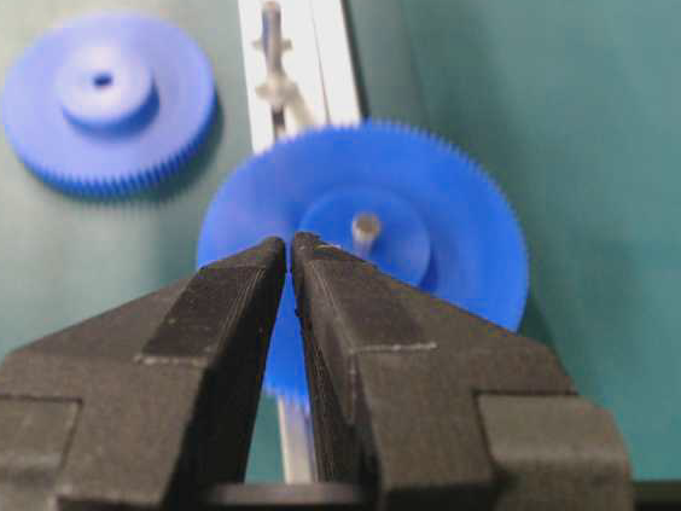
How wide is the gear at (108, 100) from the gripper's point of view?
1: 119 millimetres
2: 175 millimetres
1
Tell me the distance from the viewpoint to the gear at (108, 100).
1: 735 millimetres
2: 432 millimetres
2
